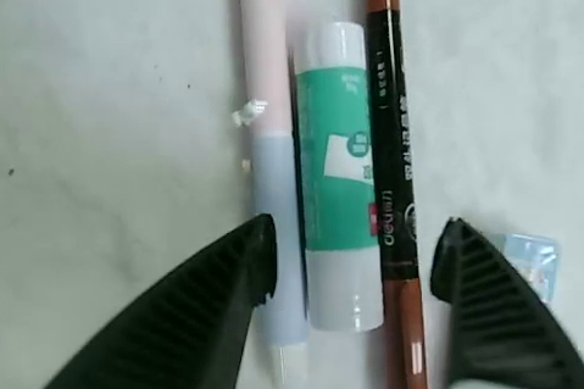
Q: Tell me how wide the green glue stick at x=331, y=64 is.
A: 0.020 m or so.
